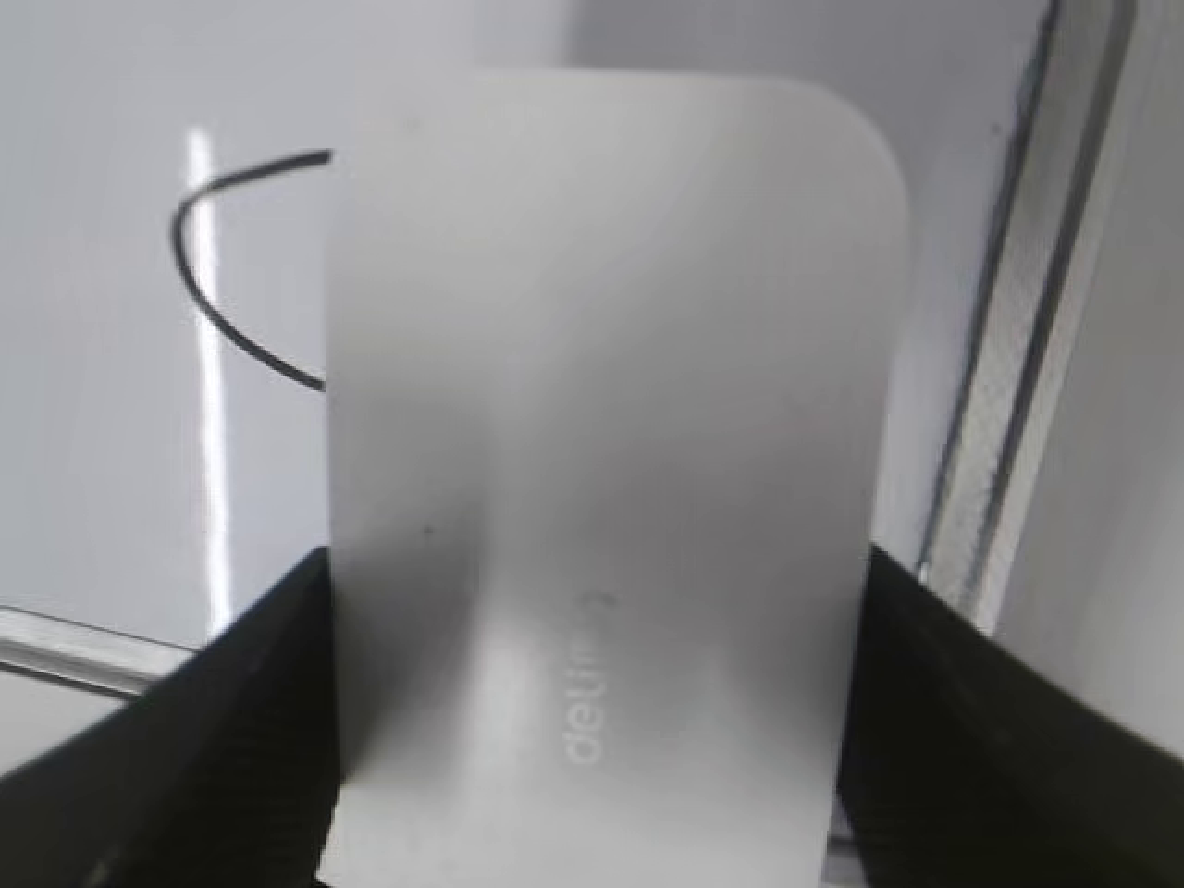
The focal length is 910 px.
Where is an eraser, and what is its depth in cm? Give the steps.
Location: (602, 481)
Endpoints: (330, 479), (874, 479)
Span in pixels = 874 - 330 = 544 px
True span ≈ 6.0 cm
Depth = focal length × true span / span in pixels = 910 × 6.0 / 544 = 10.0 cm
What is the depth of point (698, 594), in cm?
10.2
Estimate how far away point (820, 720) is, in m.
0.11
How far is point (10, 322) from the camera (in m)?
0.23
